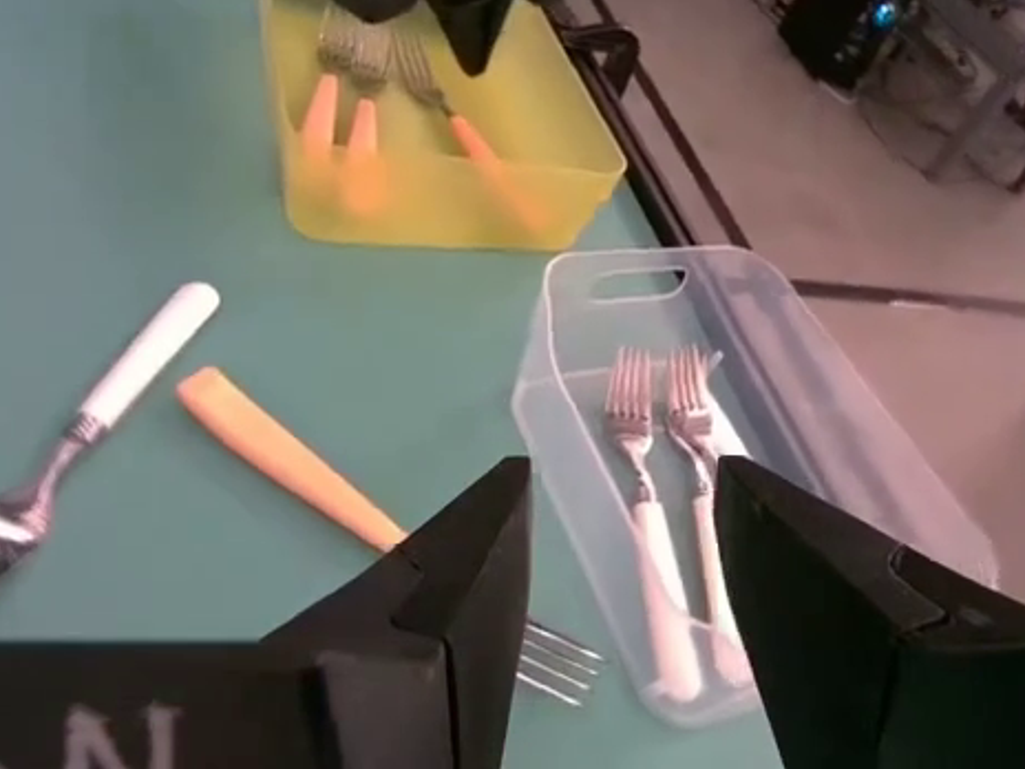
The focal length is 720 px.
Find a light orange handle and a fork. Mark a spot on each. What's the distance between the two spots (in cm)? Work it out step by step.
Light orange handle: at (215, 401), depth ≈ 28.7 cm
Fork: at (628, 387), depth ≈ 37.4 cm
Difference in the image plane ≈ 17.2 cm
Depth difference = 37.4 − 28.7 = 8.7 cm
Distance = √(difference in the image plane² + depth difference²) = √(17.2² + 8.7²) = 19.3 cm
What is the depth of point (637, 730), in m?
0.28
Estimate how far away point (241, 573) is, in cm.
26.2
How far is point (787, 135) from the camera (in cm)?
282.0
